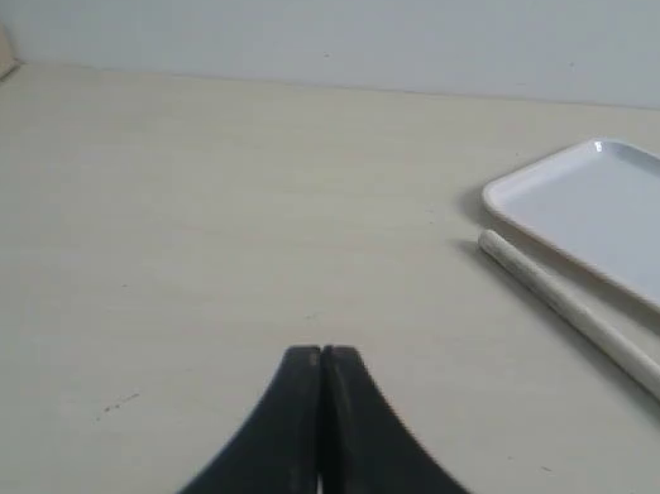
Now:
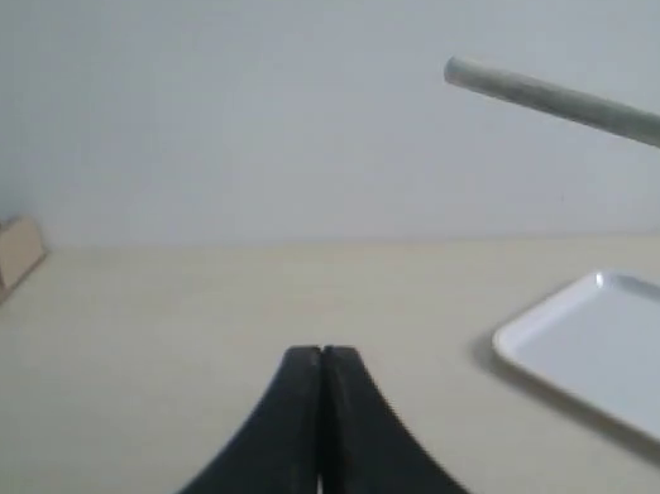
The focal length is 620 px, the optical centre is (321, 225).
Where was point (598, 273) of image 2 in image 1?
[597, 141]
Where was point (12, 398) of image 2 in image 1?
out of view
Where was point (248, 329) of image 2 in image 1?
[232, 161]
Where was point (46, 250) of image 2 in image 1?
[18, 61]
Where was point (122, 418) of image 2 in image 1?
[97, 233]
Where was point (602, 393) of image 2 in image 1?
[586, 252]
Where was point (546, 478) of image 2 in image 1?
[521, 323]
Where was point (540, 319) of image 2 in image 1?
[534, 178]
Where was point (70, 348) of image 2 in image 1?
[43, 161]
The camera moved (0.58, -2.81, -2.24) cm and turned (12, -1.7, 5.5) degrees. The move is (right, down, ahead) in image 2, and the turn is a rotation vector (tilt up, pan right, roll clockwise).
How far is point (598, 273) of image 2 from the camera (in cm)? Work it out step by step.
In image 1: (597, 141)
Lens distortion: small
With the camera's turn undone = (597, 141) rotated by (-12, 1.7, -5.5) degrees = (613, 244)
Shift in y = 244 − 273 = -29 px
Pixels from centre = 244 − 225 = 19 px
Depth = (focal length × move down − pixels from centre × move ahead) / shift = (620 × (-2.81) − 19 × (-2.24)) / (-29) = (-1742.2 − (-42.56)) / (-29) = -1699.64 / (-29) = 58.6 cm
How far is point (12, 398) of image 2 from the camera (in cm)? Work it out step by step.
In image 1: out of view, so can't triangulate
Depth by eye ≈ 47.8 cm
